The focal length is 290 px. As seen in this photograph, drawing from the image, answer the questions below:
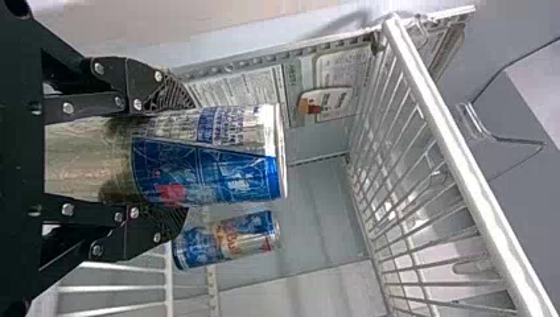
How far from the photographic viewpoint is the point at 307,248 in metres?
0.51

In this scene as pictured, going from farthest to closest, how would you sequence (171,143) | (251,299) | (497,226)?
(251,299)
(497,226)
(171,143)

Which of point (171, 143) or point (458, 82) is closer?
point (171, 143)

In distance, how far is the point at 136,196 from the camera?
144 millimetres

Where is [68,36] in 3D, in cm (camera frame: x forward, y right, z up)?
(23.1, -17.6, 9.8)

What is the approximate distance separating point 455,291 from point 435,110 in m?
0.35

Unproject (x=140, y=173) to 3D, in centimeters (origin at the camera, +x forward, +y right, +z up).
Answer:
(13.9, -7.0, -0.8)

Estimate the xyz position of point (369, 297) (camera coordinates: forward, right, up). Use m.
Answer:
(0.454, 0.135, -0.224)

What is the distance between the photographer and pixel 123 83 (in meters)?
0.13

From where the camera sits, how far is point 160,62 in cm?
27.0

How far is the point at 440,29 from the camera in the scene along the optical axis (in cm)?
29.8

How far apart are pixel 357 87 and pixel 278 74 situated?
0.11 meters

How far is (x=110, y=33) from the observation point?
236 mm

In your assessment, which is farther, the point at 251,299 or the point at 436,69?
the point at 251,299

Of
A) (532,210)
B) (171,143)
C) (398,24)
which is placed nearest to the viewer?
(171,143)

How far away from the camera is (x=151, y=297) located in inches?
19.17

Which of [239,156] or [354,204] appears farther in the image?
[354,204]

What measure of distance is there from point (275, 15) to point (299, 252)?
394 millimetres

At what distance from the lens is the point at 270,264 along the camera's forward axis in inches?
19.87

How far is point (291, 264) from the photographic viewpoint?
0.50 meters

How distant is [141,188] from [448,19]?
316mm

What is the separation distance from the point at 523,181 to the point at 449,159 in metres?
0.29

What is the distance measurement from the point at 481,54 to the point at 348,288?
1.260 feet
